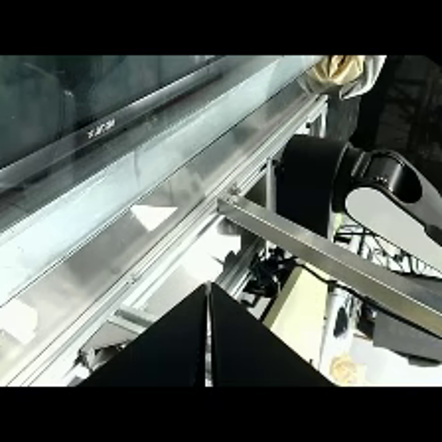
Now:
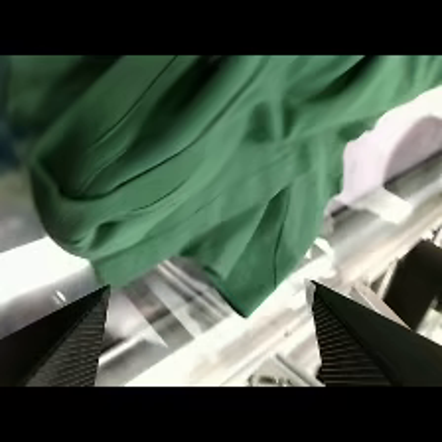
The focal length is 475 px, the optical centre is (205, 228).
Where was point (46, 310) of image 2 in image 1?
out of view
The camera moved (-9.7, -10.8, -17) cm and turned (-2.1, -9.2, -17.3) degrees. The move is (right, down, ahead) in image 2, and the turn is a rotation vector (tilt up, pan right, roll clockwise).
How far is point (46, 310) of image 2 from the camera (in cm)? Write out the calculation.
Same point in image 1: out of view, so can't triangulate
Estimated depth: about 26.2 cm
